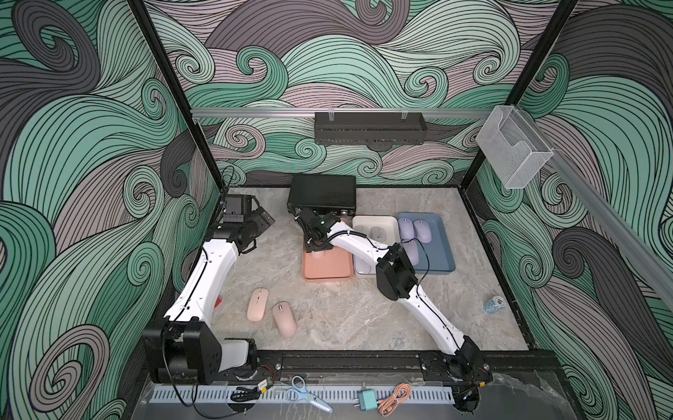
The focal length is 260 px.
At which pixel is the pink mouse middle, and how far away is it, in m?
(285, 320), 0.819 m
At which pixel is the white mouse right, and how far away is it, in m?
(378, 233), 1.032 m
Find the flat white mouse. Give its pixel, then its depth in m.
(361, 266), 0.950 m
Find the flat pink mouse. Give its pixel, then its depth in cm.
(257, 308), 85.1 cm
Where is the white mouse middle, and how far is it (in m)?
(364, 229), 1.055 m
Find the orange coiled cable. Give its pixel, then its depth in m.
(387, 406), 0.664 m
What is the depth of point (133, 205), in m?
0.727
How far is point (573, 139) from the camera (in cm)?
71.2
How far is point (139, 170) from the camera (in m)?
0.750
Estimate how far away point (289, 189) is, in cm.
115.9
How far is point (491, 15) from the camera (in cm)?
74.5
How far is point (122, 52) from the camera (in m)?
0.687
